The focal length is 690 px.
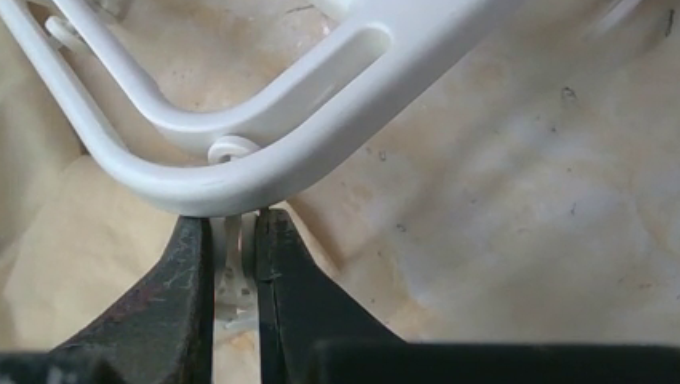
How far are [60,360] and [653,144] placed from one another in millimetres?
181

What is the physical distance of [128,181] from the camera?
0.128m

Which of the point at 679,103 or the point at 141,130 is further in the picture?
the point at 679,103

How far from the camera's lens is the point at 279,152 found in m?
0.120

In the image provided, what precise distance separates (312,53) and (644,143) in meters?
0.103

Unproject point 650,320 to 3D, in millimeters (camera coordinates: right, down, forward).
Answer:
(77, 31, 185)

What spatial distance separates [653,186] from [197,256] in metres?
0.128

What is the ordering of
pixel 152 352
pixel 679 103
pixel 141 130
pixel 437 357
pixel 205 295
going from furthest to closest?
1. pixel 679 103
2. pixel 141 130
3. pixel 205 295
4. pixel 152 352
5. pixel 437 357

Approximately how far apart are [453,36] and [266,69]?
0.116 meters

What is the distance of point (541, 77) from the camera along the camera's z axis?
198 mm

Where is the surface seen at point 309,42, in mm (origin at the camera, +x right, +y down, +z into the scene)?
(-10, -49, 224)

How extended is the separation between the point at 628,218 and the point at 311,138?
10.5 cm

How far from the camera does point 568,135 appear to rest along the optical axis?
0.636 ft

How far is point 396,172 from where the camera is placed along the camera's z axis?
8.31 inches

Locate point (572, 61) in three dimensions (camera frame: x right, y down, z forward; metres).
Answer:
(0.063, -0.036, 0.195)

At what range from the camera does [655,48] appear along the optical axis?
187 mm

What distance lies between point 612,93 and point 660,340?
2.49 inches

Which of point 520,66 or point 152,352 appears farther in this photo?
point 520,66

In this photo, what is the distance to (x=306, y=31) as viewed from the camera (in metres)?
0.225

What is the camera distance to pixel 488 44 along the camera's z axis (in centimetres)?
20.3

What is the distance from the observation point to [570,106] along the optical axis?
0.194 meters

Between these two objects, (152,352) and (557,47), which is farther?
(557,47)

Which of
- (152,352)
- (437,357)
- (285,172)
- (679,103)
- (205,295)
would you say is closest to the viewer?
(437,357)
